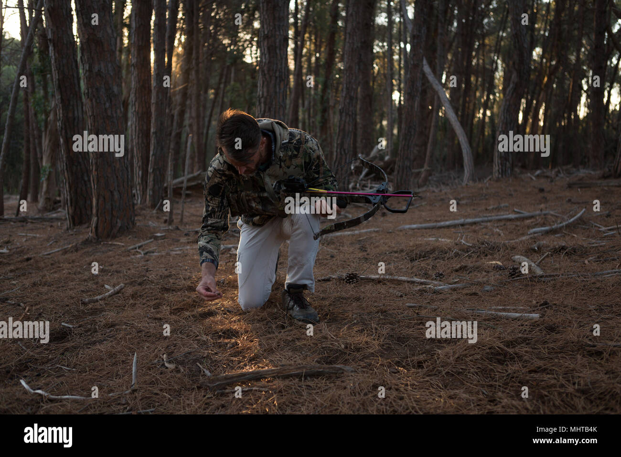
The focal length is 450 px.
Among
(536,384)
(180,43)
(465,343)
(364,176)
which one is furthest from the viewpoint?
(180,43)

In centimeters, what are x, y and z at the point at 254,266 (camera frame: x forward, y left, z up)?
(366, 45, -31)

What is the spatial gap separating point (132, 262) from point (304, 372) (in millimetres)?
3541

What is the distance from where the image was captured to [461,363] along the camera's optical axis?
2.48 meters

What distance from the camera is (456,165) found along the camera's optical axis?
17625 mm

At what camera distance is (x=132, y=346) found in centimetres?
294

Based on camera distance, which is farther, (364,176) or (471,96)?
(471,96)

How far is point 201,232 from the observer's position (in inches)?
133

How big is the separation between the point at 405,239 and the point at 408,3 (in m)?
18.4

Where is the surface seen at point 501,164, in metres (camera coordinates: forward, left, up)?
(11.73, -4.92, 1.66)

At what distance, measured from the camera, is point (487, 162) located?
20.6 meters

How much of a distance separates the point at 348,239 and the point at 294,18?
1239 cm

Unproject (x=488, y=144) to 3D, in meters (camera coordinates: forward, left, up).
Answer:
(24.03, -9.43, 4.43)

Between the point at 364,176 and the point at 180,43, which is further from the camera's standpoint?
the point at 180,43

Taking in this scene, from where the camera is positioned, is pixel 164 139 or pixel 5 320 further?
pixel 164 139

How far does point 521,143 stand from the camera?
42.1ft

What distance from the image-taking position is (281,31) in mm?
6453

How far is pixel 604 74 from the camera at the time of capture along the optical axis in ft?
44.1

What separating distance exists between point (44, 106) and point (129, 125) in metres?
1.73

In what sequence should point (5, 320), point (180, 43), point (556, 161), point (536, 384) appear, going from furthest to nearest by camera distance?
point (556, 161)
point (180, 43)
point (5, 320)
point (536, 384)

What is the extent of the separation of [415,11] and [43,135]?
895cm

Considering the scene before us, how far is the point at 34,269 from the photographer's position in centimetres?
512

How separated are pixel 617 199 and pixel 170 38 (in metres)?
9.34
